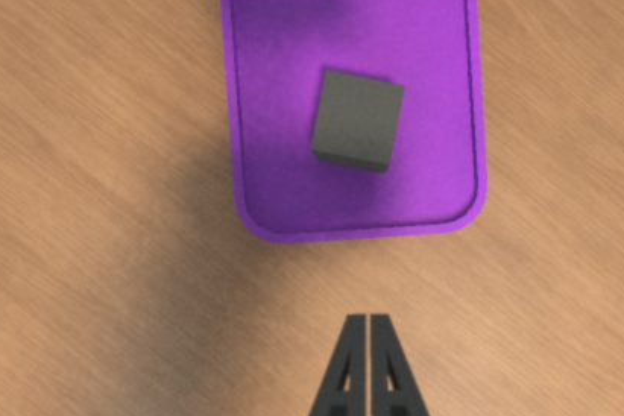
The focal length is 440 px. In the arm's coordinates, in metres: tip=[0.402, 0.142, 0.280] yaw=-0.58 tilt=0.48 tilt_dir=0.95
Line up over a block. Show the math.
Block: at (357, 122)
Spot straight below the gripper: (360, 258)
Gap right in the image ≈ -0.002 m
Gap up in the image ≈ 0.081 m
Image right, in the arm's axes = (cos(yaw), sin(yaw)) = (cos(-0.58), sin(-0.58)) = (0.836, -0.548)
Image up, in the arm's axes = (-sin(yaw), cos(yaw)) = (0.548, 0.836)
Move = gap right × image right + gap up × image up = -0.002 × (0.836, -0.548) + 0.081 × (0.548, 0.836) = (0.043, 0.069) m
Goal = tip + move = (0.402, 0.142) + (0.043, 0.069) = (0.445, 0.211) m
Length of the move = √(0.043² + 0.069²) = 0.081 m
Lined up before the move (within 0.02 m)? 0.081 ≥ 0.02, so no
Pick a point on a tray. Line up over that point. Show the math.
Tray: at (363, 37)
Spot straight below the gripper: (360, 258)
Gap right in the image ≈ 0.003 m
Gap up in the image ≈ 0.148 m
Image right, in the arm's axes = (cos(yaw), sin(yaw)) = (cos(-0.58), sin(-0.58)) = (0.836, -0.548)
Image up, in the arm's axes = (-sin(yaw), cos(yaw)) = (0.548, 0.836)
Move = gap right × image right + gap up × image up = 0.003 × (0.836, -0.548) + 0.148 × (0.548, 0.836) = (0.084, 0.122) m
Goal = tip + move = (0.402, 0.142) + (0.084, 0.122) = (0.486, 0.264) m
Length of the move = √(0.084² + 0.122²) = 0.148 m
Lined up before the move (within 0.02 m)? 0.148 ≥ 0.02, so no
